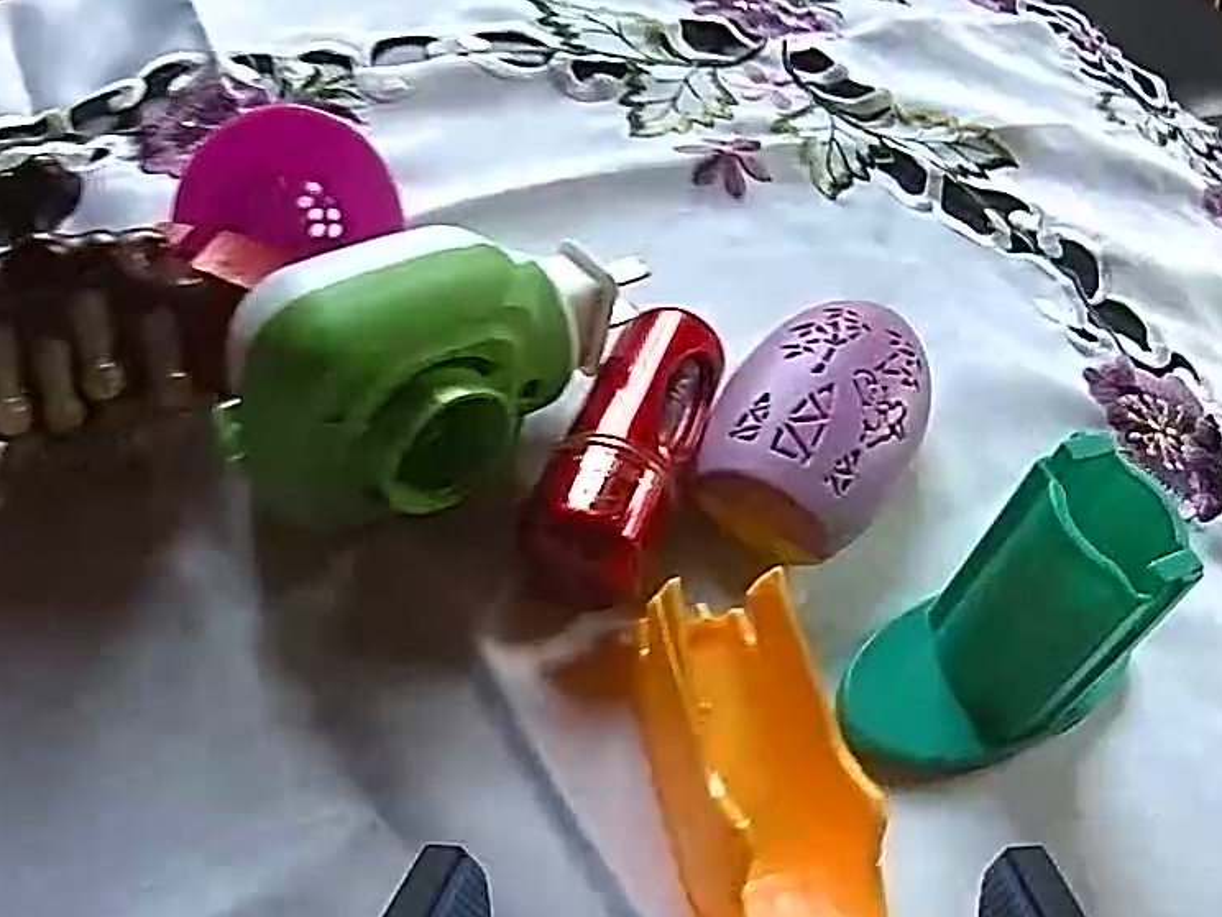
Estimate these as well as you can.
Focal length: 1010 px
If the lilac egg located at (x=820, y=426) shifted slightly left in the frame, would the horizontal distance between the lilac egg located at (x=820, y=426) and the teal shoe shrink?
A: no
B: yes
A
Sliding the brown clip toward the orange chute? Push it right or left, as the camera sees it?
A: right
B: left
A
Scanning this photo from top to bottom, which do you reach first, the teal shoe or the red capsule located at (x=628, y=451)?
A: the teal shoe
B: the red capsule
B
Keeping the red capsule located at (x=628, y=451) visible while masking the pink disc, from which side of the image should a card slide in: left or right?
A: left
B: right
A
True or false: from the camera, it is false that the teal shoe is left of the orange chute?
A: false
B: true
B
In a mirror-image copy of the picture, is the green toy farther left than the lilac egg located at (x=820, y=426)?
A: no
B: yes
A
